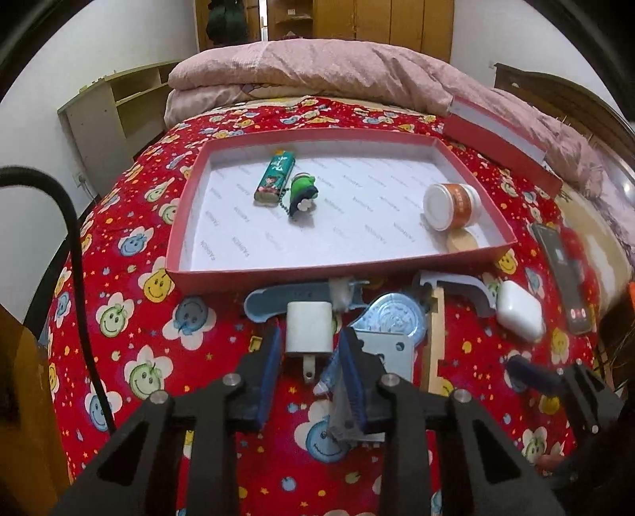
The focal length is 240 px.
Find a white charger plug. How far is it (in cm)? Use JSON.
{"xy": [308, 326], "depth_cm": 12.6}
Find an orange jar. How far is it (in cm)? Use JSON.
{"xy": [453, 206], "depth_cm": 16.4}
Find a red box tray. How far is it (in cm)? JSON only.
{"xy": [254, 273], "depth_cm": 13.6}
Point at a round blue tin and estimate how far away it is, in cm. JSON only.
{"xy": [392, 317], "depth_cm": 14.2}
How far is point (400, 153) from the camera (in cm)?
25.7
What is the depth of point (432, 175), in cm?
24.6
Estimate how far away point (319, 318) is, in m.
0.128
